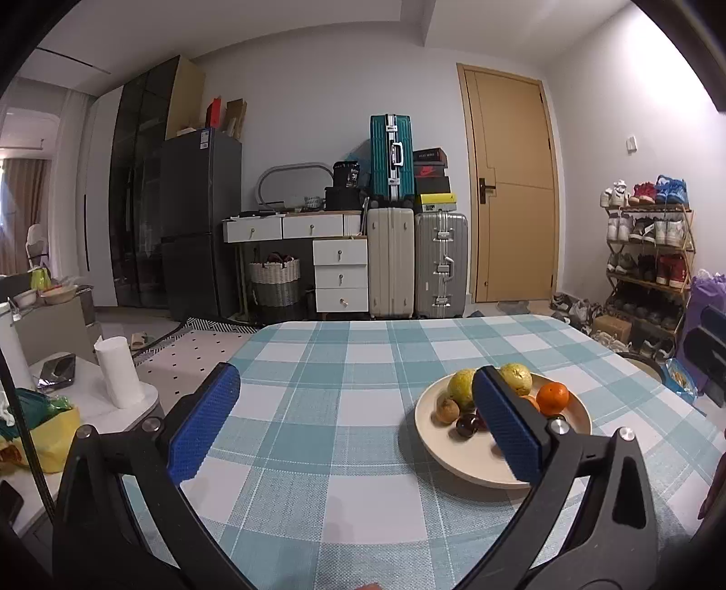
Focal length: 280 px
(1) Does point (481, 255) lie beyond 2.8 meters of the camera? (yes/no)
Solution: No
(2) Does point (325, 355) lie beyond 0.8 meters of the camera? (yes/no)
Solution: No
(3) Does point (350, 384) lie beyond 0.3 meters of the camera? (yes/no)
Solution: Yes
